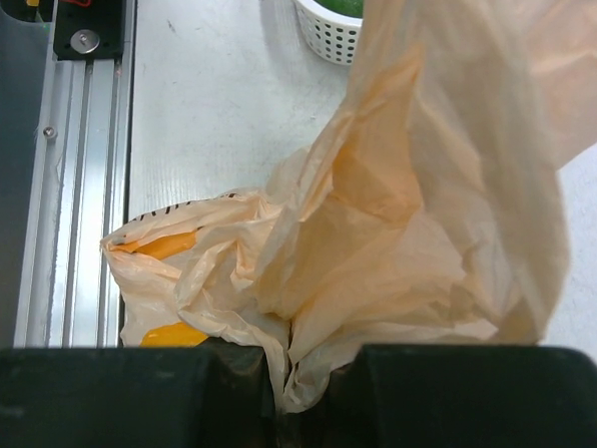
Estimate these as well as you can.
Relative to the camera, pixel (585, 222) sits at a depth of 39 cm.
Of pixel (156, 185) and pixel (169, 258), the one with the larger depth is pixel (156, 185).
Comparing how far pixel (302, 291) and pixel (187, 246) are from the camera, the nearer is pixel (302, 291).
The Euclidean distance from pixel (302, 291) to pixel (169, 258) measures 9 cm.
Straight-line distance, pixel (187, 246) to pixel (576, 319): 37 cm.
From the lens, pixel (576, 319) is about 36 cm away.
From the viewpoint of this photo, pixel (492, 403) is 3 cm away.
